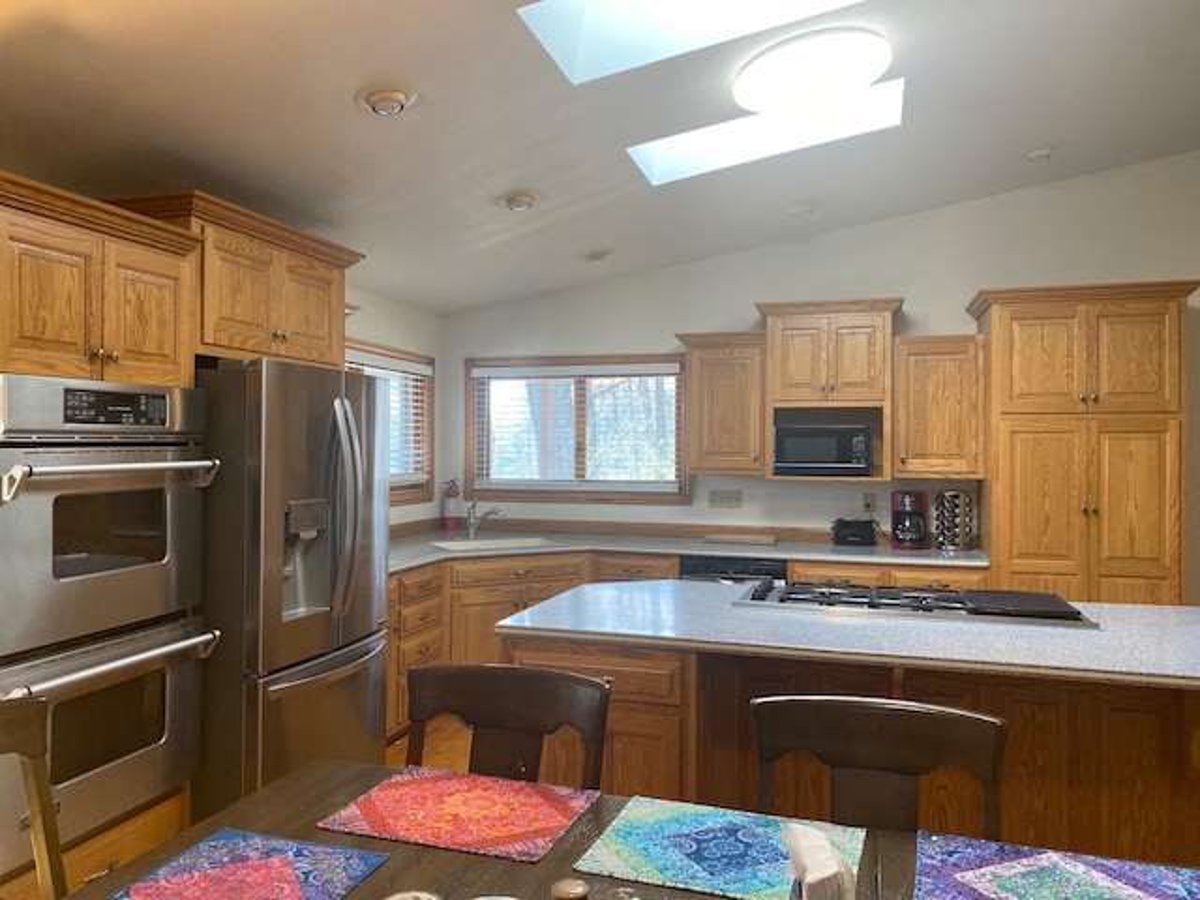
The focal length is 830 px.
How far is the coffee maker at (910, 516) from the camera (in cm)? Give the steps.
Edges: (910, 490), (910, 549)
True size ~ 30.8 cm
Apparent size = 549 - 490 = 59 px
Distance = focal length * true size / apparent size = 830 * 30.8 / 59 = 433.3 cm
